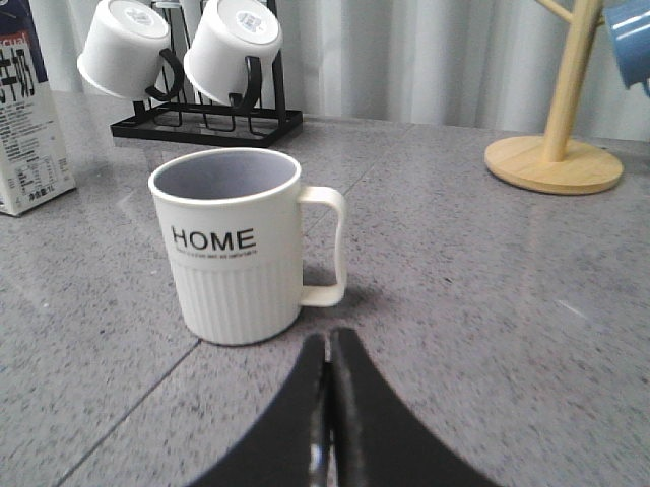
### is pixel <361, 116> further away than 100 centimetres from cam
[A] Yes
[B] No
B

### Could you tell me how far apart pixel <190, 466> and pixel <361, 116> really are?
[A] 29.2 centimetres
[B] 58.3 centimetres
B

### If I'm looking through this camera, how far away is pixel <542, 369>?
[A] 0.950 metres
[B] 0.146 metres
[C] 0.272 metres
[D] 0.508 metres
C

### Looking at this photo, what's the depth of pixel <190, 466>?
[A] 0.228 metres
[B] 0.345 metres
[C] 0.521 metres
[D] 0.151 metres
A

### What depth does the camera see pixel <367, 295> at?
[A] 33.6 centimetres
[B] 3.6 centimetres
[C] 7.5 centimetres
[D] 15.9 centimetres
A

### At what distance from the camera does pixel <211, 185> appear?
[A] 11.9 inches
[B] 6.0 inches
A

